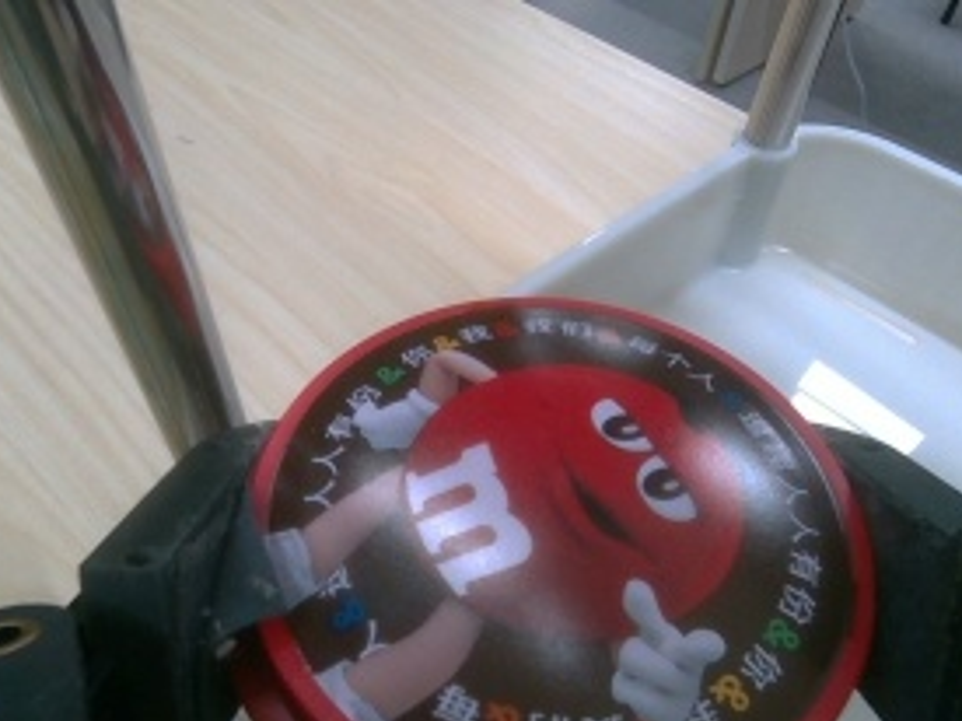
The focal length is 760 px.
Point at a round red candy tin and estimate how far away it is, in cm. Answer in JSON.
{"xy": [561, 666], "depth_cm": 6.8}
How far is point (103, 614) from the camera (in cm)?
6.5
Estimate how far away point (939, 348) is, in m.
0.210
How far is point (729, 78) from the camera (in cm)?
160.4
